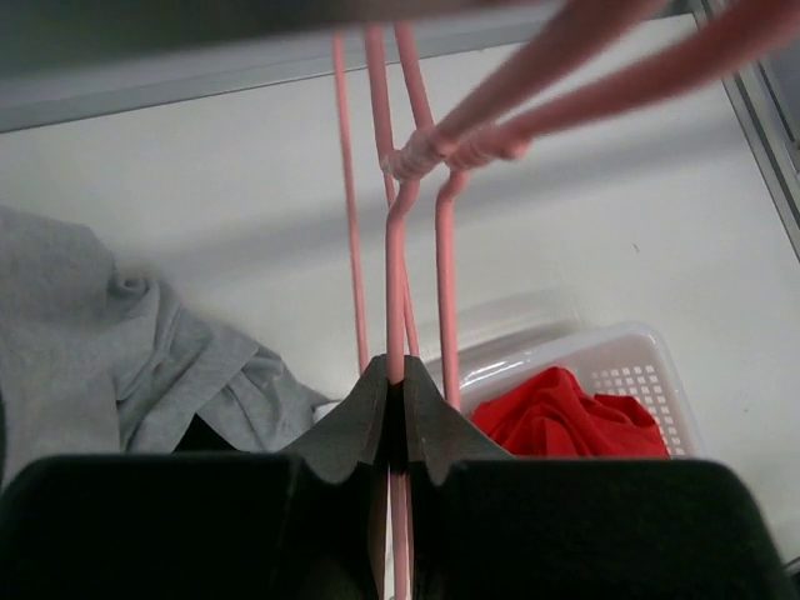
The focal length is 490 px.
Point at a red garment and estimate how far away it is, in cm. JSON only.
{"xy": [545, 418], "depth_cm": 43.3}
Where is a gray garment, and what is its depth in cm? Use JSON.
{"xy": [109, 368], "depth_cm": 31.8}
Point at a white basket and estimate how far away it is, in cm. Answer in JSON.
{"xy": [623, 359], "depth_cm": 49.4}
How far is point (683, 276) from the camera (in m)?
0.607
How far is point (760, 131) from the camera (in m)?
0.650
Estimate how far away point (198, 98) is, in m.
0.515
